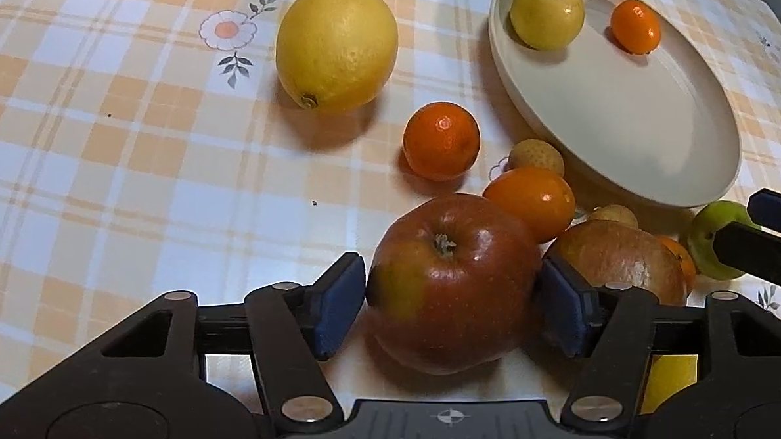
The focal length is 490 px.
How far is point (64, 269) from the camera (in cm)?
14.5
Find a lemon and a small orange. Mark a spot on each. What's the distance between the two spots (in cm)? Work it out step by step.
Lemon: at (339, 36), depth ≈ 19.7 cm
Small orange: at (441, 134), depth ≈ 21.1 cm
Offset across the image ≈ 5.8 cm
Depth offset = 21.1 − 19.7 = 1.4 cm
Distance = √(offset across the image² + depth offset²) = √(5.8² + 1.4²) = 6.0 cm
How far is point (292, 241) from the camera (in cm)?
19.1
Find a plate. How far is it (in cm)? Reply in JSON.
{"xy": [653, 122], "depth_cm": 31.3}
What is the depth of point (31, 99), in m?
0.172
